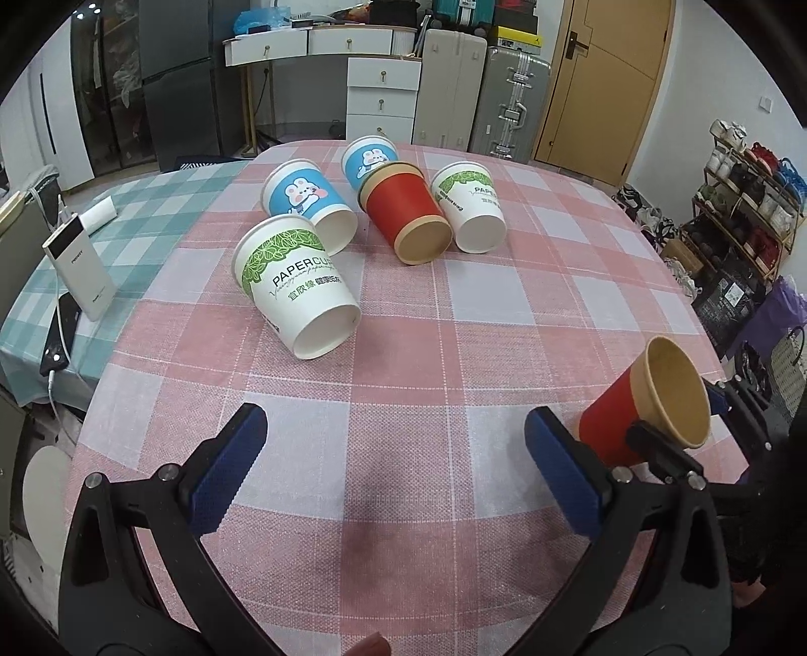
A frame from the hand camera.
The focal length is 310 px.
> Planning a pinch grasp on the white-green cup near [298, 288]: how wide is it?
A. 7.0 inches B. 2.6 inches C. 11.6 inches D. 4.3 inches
B
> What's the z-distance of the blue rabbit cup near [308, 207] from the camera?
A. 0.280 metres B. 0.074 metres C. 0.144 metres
A
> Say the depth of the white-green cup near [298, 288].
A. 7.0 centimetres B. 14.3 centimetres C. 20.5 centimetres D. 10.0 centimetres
C
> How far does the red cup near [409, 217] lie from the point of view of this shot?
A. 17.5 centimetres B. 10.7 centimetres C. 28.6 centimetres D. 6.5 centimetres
C
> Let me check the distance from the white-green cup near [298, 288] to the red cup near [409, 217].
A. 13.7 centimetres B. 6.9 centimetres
A
